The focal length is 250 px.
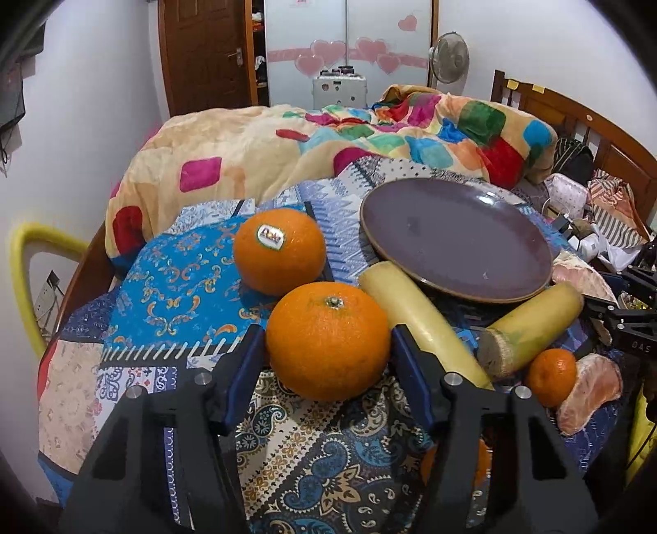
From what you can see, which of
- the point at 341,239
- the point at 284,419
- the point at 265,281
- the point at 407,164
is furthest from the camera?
the point at 407,164

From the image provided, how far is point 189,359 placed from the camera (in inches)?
5.59

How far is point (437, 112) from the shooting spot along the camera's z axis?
0.679m

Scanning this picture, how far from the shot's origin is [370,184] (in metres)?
0.370

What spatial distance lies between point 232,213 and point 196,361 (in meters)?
0.277

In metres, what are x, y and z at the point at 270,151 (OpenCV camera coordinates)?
(-0.118, -0.227, 0.462)

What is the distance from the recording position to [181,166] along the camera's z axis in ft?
1.453

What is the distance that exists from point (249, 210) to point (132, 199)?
1.060ft

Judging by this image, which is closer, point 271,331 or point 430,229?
point 271,331

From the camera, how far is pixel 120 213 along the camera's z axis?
419mm

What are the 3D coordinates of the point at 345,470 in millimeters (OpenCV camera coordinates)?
(8, 102, 94)

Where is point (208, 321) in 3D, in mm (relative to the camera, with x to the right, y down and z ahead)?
(-88, 42, 166)

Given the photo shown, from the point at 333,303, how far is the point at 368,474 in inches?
3.57

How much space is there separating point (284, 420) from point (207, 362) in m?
0.064

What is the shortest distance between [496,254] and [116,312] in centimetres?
36.0

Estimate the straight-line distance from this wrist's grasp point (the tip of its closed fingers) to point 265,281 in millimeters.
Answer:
57

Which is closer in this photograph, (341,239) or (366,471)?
(366,471)

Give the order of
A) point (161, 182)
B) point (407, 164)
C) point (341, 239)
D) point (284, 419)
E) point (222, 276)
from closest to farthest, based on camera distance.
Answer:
point (284, 419) < point (222, 276) < point (341, 239) < point (407, 164) < point (161, 182)

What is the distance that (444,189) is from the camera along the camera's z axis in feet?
0.898

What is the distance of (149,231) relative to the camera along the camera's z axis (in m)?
0.447

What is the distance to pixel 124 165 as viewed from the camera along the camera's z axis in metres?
1.265

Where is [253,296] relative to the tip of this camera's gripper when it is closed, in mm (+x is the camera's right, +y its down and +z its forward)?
(-57, -11, 53)

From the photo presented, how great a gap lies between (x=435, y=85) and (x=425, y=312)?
2150 millimetres

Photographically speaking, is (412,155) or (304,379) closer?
(304,379)

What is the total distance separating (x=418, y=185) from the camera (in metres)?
0.274

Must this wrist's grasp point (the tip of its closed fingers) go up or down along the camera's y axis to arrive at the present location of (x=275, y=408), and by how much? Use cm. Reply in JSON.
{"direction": "down", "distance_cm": 4.5}

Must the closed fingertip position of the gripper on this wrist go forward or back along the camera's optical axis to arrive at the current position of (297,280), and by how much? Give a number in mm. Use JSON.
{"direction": "forward", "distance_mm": 36}
